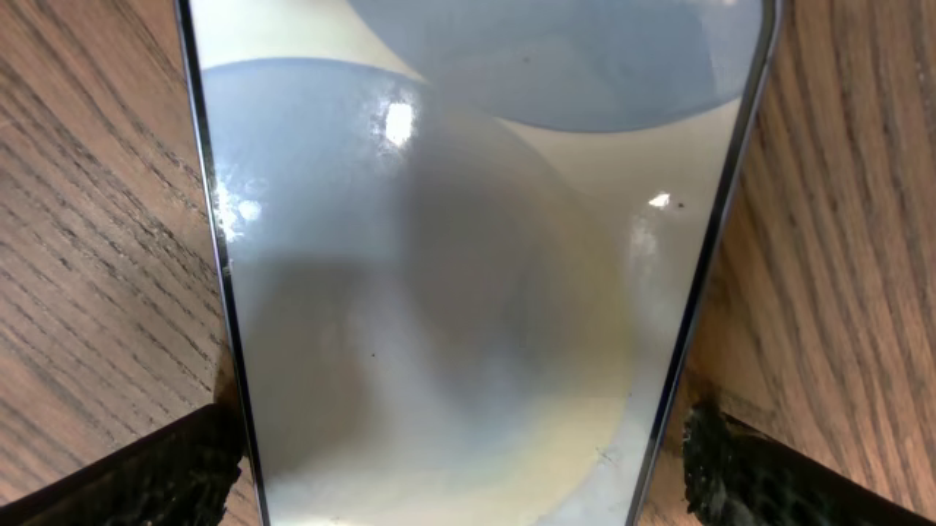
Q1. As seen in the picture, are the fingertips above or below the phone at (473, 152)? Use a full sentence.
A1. In the picture, the fingertips are below the phone at (473, 152).

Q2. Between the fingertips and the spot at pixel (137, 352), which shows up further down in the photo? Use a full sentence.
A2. The fingertips are further down in the photo.

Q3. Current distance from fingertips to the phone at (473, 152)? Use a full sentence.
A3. From the fingertips, the distance to the phone at (473, 152) comes to 0.056 m.

